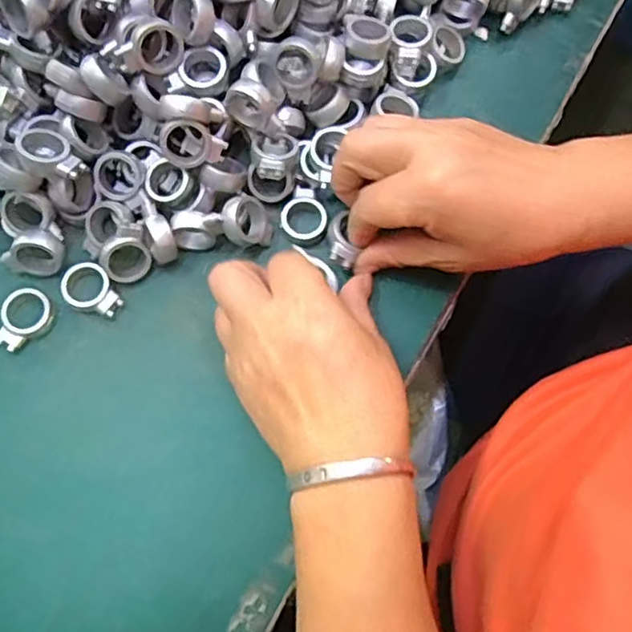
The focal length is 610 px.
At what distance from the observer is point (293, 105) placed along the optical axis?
1.132 feet

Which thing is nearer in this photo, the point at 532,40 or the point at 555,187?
the point at 555,187

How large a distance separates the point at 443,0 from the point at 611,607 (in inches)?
13.23

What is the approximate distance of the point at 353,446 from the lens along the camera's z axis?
0.252 metres

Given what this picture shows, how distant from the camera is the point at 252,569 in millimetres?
301

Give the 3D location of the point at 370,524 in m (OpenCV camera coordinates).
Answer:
(0.022, 0.083, 0.242)

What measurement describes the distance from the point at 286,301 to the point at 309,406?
47 mm

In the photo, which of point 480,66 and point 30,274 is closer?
point 30,274

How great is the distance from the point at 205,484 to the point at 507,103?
0.284 m

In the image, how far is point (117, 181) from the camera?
1.142ft

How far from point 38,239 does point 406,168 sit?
7.63 inches

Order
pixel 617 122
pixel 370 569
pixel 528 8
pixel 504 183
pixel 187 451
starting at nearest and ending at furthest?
pixel 370 569 → pixel 504 183 → pixel 187 451 → pixel 528 8 → pixel 617 122

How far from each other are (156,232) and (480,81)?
217mm

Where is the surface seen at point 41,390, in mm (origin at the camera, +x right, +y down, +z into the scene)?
(-145, 39, 323)

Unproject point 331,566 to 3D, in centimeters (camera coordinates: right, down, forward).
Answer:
(0.6, 9.9, 24.1)

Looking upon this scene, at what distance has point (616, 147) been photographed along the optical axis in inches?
11.56

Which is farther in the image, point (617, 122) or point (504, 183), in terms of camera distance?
point (617, 122)

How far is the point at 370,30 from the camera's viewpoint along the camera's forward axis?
13.60 inches

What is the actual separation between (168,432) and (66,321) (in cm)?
8.3

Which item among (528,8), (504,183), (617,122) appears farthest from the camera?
(617,122)

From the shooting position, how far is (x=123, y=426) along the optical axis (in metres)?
0.318

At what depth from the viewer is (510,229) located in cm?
28.1

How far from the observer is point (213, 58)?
0.333 m
